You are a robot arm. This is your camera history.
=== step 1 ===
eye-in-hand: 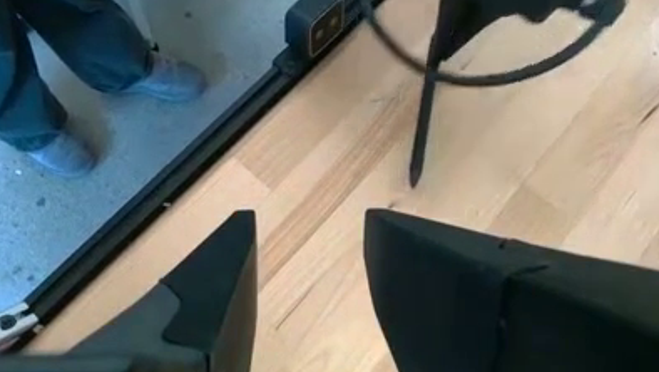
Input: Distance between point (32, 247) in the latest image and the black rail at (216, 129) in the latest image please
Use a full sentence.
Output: A string stretched from point (32, 247) in the latest image to the black rail at (216, 129) in the latest image would measure 99.3 centimetres.
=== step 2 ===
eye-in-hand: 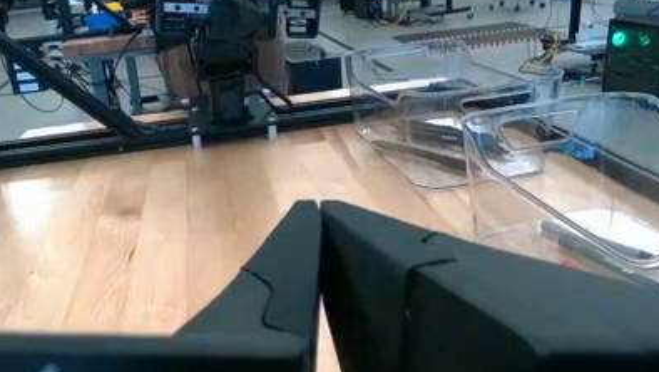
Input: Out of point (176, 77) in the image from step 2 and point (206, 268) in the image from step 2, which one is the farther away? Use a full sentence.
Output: As for point (176, 77) in the image from step 2 and point (206, 268) in the image from step 2, the farther away is point (176, 77) in the image from step 2.
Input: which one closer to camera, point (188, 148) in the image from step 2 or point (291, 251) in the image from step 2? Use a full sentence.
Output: Looking at point (188, 148) in the image from step 2 and point (291, 251) in the image from step 2, the camera sits closer to point (291, 251) in the image from step 2.
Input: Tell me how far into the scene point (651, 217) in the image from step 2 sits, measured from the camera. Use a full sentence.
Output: The distance between the lens and point (651, 217) in the image from step 2 is 51.4 centimetres.
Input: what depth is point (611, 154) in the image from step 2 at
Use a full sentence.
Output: From the lens, point (611, 154) in the image from step 2 is about 60.3 centimetres away.
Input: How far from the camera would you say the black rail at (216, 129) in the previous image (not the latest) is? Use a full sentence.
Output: The photo places the black rail at (216, 129) in the previous image (not the latest) at a depth of 44.1 centimetres.
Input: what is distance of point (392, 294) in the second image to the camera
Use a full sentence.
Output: Judging by eye, point (392, 294) in the second image is 7.2 centimetres from the camera.
